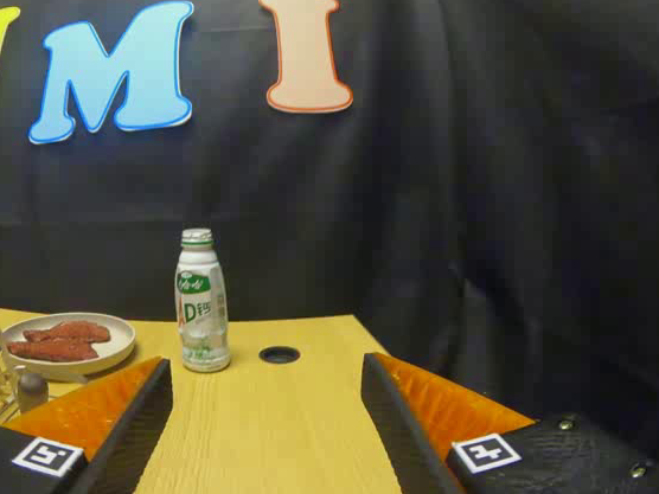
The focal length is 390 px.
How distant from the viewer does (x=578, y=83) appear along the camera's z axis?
1.479 feet

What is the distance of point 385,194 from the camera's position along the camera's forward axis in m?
0.704

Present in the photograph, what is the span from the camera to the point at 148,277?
62.3cm

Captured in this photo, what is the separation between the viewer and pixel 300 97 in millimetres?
626

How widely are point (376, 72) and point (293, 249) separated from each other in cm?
40.7

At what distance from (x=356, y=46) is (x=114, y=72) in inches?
18.07

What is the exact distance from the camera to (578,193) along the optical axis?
19.30 inches

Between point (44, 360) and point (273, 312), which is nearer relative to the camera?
point (44, 360)

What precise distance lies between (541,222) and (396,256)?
282mm

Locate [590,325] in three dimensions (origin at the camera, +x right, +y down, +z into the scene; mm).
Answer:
(392, 142, 469)

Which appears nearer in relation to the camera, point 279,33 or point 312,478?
point 312,478

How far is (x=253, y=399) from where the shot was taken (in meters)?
0.372

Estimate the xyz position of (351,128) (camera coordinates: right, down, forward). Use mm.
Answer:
(43, -239, 661)

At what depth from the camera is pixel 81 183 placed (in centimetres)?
58.1

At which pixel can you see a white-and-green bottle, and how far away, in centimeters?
(200,303), 41.2 centimeters

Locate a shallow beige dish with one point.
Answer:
(119,345)

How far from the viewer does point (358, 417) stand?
0.337m

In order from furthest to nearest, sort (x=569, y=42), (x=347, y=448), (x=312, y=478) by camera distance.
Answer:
(x=569, y=42)
(x=347, y=448)
(x=312, y=478)

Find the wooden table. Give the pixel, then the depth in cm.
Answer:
(258, 489), 22.8 cm

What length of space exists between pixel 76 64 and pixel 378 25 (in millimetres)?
606
